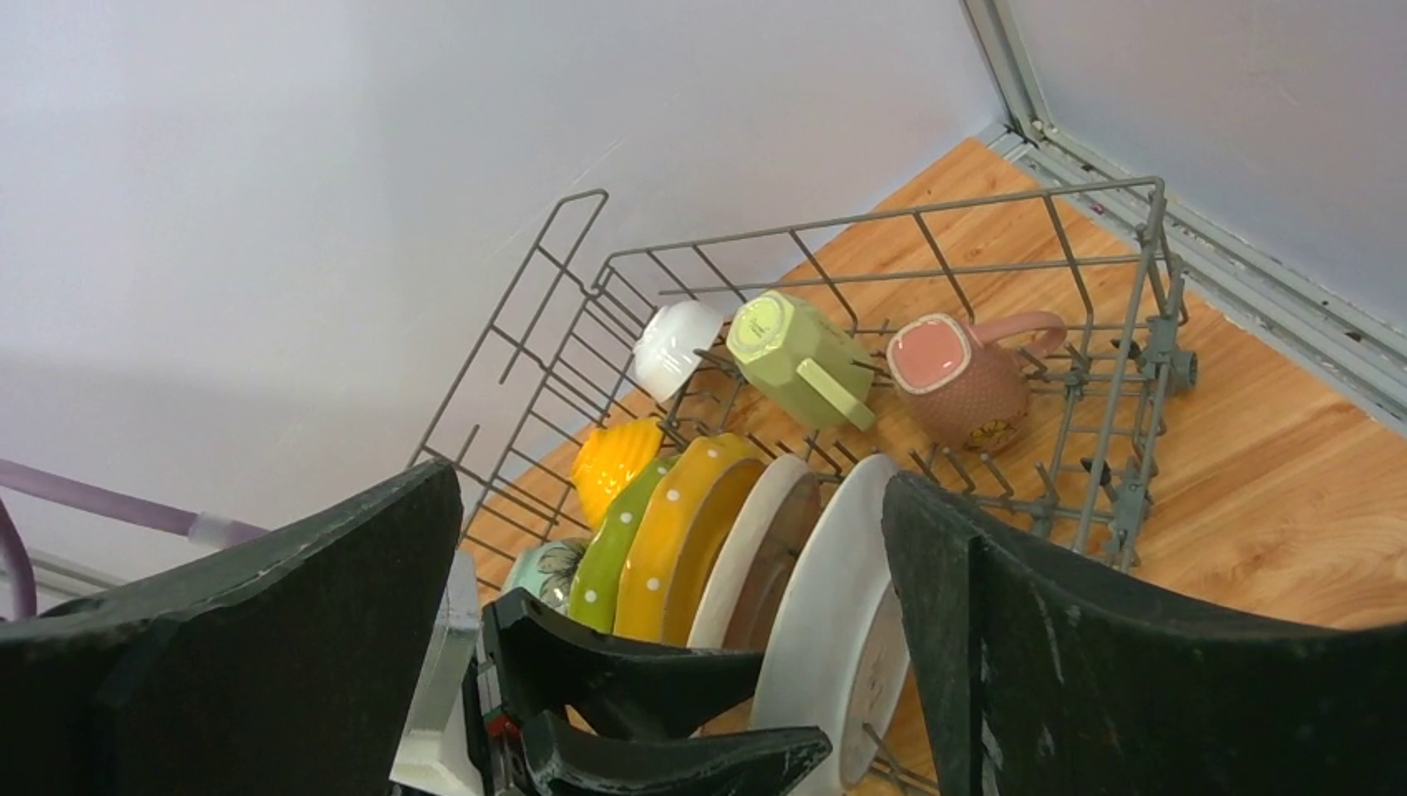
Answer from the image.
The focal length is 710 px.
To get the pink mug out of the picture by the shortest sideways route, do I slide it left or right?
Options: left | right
right
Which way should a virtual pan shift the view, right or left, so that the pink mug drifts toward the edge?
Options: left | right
left
